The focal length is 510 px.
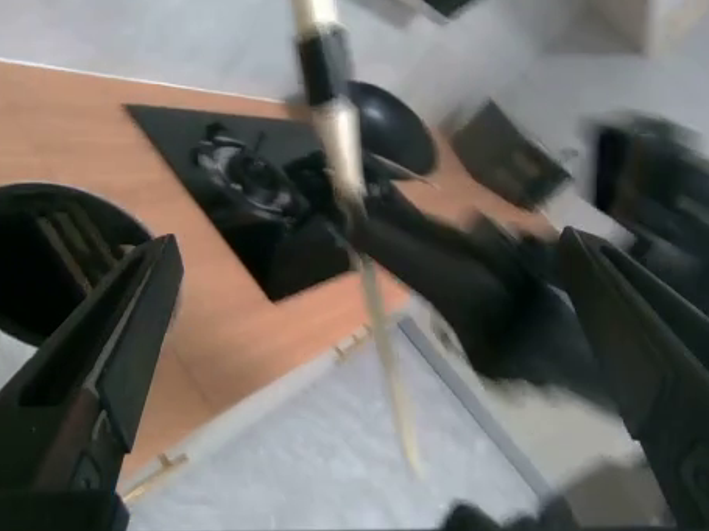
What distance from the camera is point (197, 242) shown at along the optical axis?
69.2cm

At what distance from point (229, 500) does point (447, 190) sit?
3.371 ft

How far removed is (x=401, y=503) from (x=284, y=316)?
1.305 metres

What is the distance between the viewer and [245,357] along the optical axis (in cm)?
61.2

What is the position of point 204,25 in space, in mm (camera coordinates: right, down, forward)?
(-271, -432, 906)

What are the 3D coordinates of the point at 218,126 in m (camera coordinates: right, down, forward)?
(-0.246, -0.250, 0.910)

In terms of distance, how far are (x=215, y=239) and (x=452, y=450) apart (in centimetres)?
163.3

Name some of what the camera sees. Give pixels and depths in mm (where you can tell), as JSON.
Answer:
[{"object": "knife", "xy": [335, 140]}, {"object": "holder", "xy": [8, 281], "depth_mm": 278}]

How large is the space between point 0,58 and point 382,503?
1615 millimetres

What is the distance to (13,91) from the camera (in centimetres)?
64.1

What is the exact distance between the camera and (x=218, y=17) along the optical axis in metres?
0.912

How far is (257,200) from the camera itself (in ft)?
2.839

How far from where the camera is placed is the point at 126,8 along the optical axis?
2.568ft

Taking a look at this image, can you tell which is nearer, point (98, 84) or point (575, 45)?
point (98, 84)

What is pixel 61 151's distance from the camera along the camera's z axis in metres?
0.629

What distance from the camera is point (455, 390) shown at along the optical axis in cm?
230.1

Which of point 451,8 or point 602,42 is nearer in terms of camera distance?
point 451,8

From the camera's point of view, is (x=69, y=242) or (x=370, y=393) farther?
(x=370, y=393)
